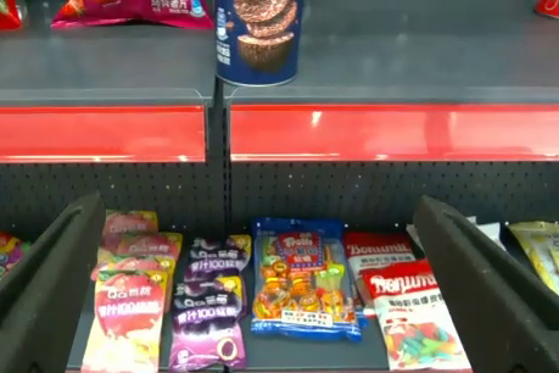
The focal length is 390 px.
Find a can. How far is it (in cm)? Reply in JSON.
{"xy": [258, 23], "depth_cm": 26.8}
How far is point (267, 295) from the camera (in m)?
0.62
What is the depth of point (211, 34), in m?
0.39
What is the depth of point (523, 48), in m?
0.35
